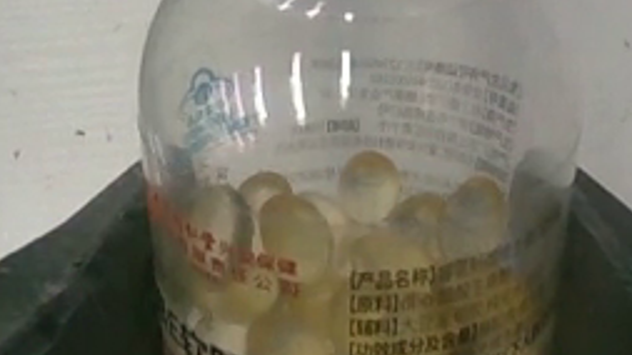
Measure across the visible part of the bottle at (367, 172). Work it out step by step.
Physical size: about 4.8 cm
Edges: (146, 172), (570, 172)
Size in the image = 570 - 146 = 424 px
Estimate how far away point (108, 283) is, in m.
0.10
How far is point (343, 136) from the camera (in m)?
0.10
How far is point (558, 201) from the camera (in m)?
0.11
